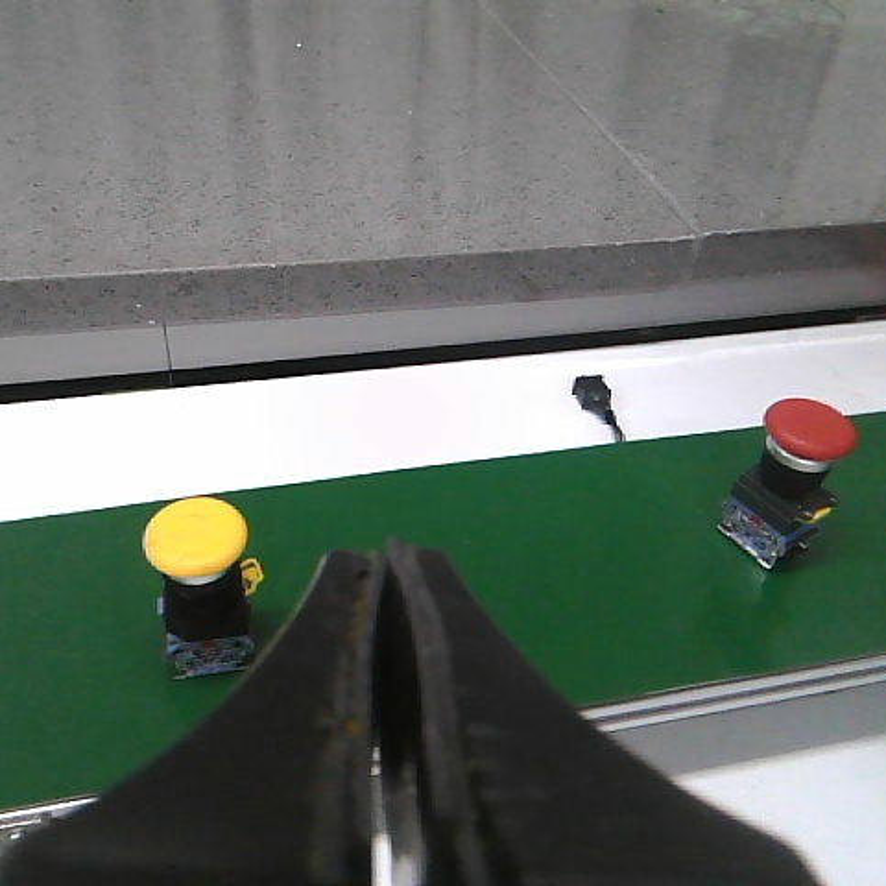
Operator: Do you know how wide the red button at column 807, row 429 is?
1) 0.038 m
2) 0.080 m
Robot: 1
Operator: How far does the camera sit from the red button at column 807, row 429?
1) 0.401 m
2) 0.249 m
Robot: 1
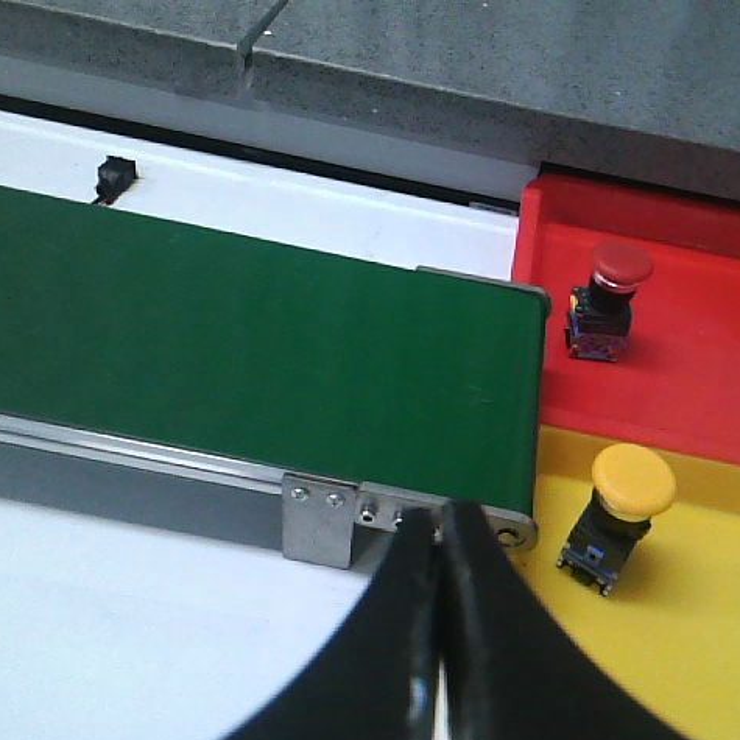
Operator: Do you know how wide the red cap at column 622, row 264 is?
1) 0.035 m
2) 0.153 m
3) 0.074 m
Robot: 1
Operator: How far does the camera sit from the yellow cap at column 633, row 479?
1) 0.167 m
2) 0.343 m
Robot: 2
